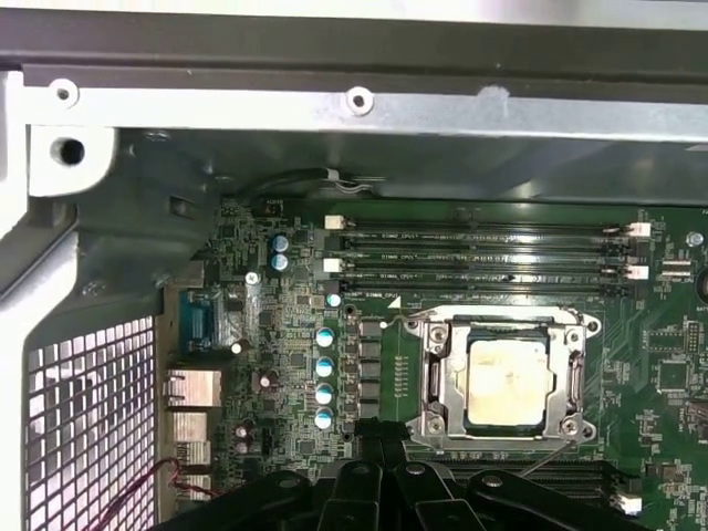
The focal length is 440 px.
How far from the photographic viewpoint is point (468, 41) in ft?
0.241

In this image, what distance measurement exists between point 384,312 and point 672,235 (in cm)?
15.7

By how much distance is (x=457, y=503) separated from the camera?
0.095 m

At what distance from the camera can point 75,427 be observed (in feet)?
0.439

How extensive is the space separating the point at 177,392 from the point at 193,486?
5.3 centimetres

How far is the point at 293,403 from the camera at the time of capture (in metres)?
0.229

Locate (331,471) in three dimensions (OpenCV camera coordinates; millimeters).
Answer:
(-6, 54, 117)

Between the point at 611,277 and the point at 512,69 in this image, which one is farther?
the point at 611,277

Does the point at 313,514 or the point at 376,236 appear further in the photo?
the point at 376,236

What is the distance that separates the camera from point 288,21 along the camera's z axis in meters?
0.073

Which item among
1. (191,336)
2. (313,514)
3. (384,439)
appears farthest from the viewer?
(191,336)

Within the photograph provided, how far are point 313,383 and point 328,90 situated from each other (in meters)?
0.179

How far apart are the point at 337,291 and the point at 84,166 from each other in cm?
14.1

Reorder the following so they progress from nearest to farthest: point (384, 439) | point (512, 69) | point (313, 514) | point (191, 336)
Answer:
1. point (512, 69)
2. point (313, 514)
3. point (384, 439)
4. point (191, 336)

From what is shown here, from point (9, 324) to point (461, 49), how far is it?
0.102m

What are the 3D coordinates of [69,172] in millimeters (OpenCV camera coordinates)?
(-50, -17, 76)

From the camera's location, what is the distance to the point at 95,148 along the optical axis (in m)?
0.075

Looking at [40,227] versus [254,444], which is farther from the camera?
[254,444]

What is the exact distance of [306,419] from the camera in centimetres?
22.9

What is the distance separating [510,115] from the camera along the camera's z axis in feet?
0.247

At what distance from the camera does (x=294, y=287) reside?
22.7cm

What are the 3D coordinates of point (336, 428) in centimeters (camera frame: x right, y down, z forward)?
(-0.9, 8.3, 22.9)
